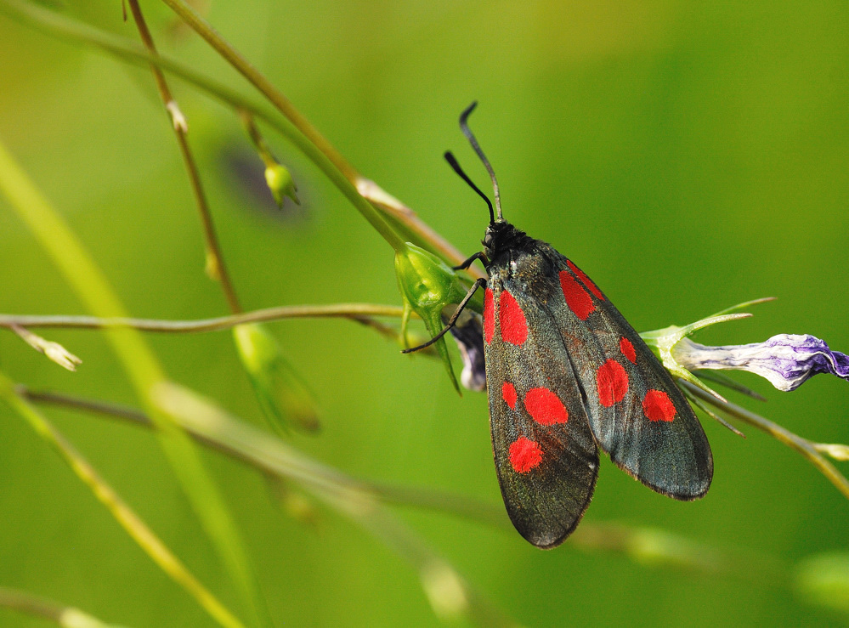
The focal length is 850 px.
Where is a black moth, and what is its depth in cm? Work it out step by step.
Pixel: (569, 385)
Endpoints: (461, 116), (665, 494)
Span in the image = √((665 − 461)² + (494 − 116)²) = 430 px
Real span ≈ 2.3 cm
Distance from the camera = focal length × real span / span in the image = 850 × 2.3 / 430 = 4.5 cm
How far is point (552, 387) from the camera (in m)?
0.046
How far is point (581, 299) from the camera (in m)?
0.048
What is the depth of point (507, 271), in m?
0.049
